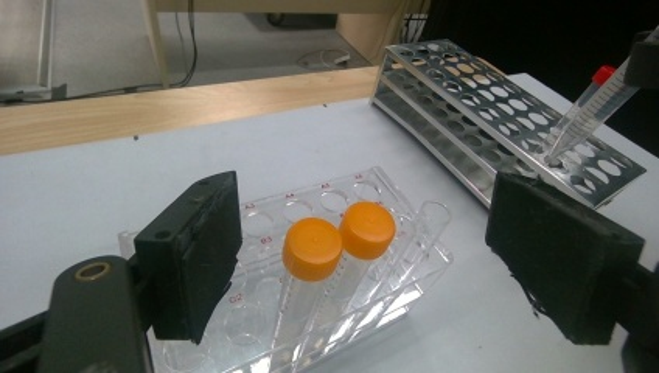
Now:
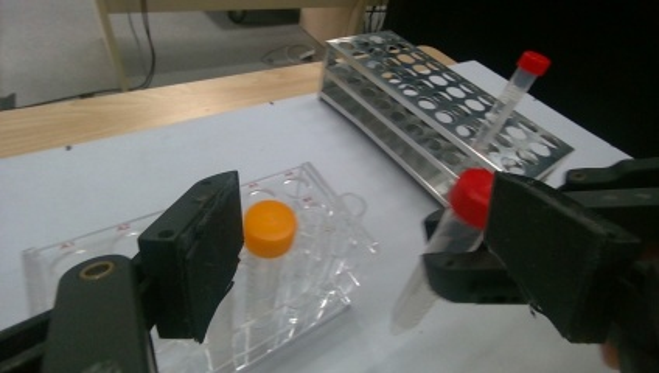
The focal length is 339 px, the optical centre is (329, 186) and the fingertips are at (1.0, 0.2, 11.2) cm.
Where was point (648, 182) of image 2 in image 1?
out of view
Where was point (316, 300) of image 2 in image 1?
[381, 305]
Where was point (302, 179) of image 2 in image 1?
[371, 183]
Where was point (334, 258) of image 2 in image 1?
[406, 264]
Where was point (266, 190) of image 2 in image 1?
[338, 191]
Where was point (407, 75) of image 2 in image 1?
[465, 85]
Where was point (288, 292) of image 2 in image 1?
[363, 295]
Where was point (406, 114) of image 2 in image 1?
[463, 123]
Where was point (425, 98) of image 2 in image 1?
[486, 109]
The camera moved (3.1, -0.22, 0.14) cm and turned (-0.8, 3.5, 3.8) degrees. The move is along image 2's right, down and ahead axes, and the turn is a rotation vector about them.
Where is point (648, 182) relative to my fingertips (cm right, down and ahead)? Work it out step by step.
Same point in image 1: out of view, so can't triangulate
Estimated depth ≈ 13.4 cm
Right of the camera ≈ 12.8 cm
Down from the camera ≈ -0.2 cm
From the fingertips = (right, down, depth) − fingertips = (12.8, -0.2, 13.4) − (1.0, 0.2, 11.2) = (11.8, -0.4, 2.2) cm
Would the fingertips close on that exact spot? no
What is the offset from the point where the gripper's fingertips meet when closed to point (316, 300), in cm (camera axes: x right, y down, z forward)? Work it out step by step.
Same point in image 1: (381, 305)
Lens distortion: small
Without the rotation = (381, 305) rotated by (0.8, -3.5, -3.8) degrees = (367, 296)
Shift in x = 367 − 316 = 51 px
Pixels from centre = 367 − 329 = 38 px
Depth = (focal length × move right − pixels from centre × move ahead) / shift = (339 × 3.1 − 38 × 0.14) / 51 = (1050.9 − 5.32) / 51 = 1045.58 / 51 = 20.5 cm
Right of the camera = (x − centre x) × depth / focal length = (316 − 329) × 20.5 / 339 = -0.8 cm
Down from the camera = (y − centre y) × depth / focal length = (300 − 186) × 20.5 / 339 = 6.9 cm
From the fingertips = (right, down, depth) − fingertips = (-0.8, 6.9, 20.5) − (1.0, 0.2, 11.2) = (-1.8, 6.7, 9.3) cm
Would the fingertips close on that exact spot? no
